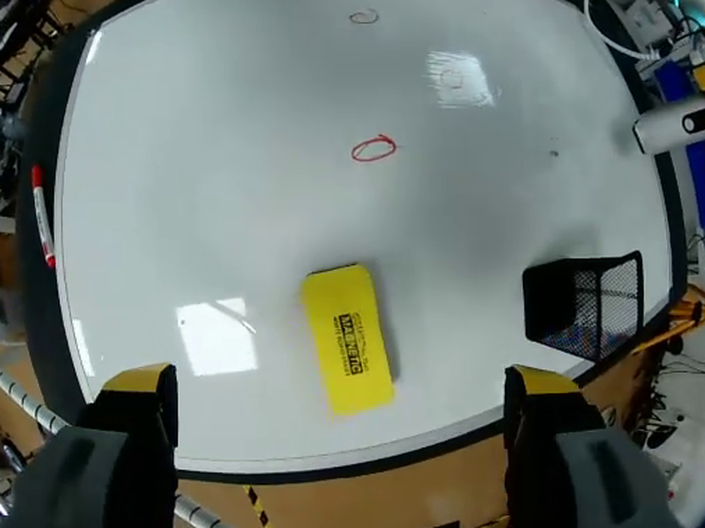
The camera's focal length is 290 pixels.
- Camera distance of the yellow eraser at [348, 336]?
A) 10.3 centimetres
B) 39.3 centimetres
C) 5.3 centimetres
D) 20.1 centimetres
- D)
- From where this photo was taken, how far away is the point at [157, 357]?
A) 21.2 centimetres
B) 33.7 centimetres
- A)
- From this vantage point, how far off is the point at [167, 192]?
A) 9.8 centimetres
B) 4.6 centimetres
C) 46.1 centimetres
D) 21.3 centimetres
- D)
